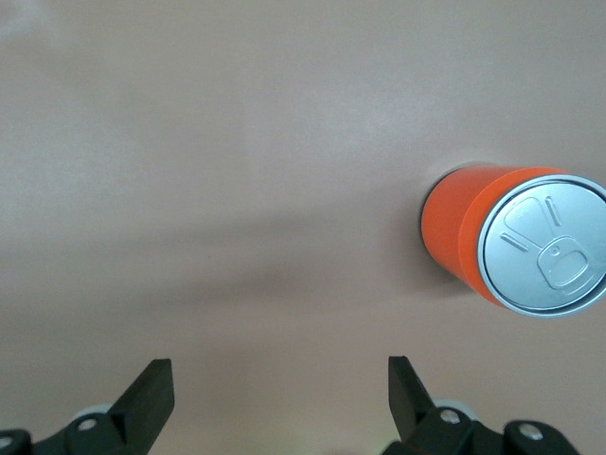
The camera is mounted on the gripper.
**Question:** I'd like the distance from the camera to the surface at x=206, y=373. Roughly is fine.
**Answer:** approximately 67 centimetres

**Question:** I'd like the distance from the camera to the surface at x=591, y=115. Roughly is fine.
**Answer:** approximately 57 centimetres

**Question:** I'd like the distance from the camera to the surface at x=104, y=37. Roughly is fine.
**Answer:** approximately 58 centimetres

